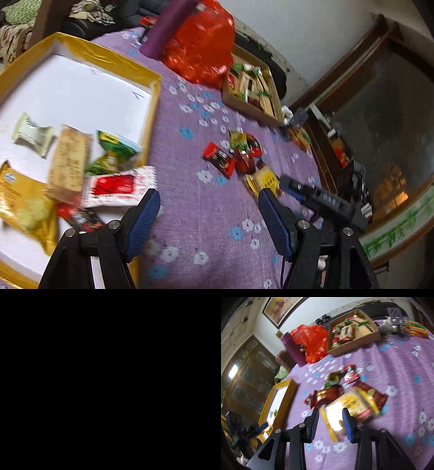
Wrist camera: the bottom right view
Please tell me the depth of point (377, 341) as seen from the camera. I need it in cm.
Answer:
Around 20.9 centimetres
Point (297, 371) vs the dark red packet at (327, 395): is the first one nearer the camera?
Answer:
No
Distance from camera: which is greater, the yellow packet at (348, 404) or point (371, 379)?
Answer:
Point (371, 379)
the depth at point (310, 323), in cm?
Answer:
Around 135.0 centimetres
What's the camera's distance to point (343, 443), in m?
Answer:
Around 0.128 metres
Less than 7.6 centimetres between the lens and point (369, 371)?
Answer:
No
